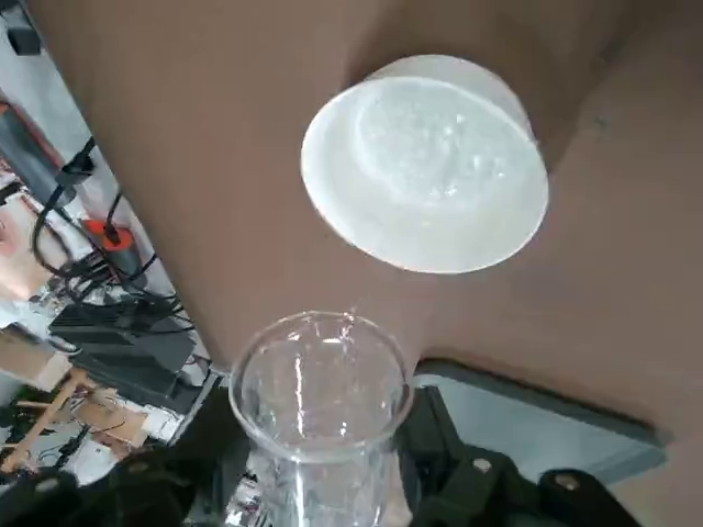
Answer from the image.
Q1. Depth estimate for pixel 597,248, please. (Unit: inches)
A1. 9.9

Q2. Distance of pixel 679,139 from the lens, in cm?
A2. 19.0

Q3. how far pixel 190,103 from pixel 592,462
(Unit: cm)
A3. 54.3

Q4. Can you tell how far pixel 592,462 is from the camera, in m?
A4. 0.482

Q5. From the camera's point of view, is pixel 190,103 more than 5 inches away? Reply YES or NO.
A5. YES.

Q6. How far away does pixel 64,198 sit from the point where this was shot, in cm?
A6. 42.6

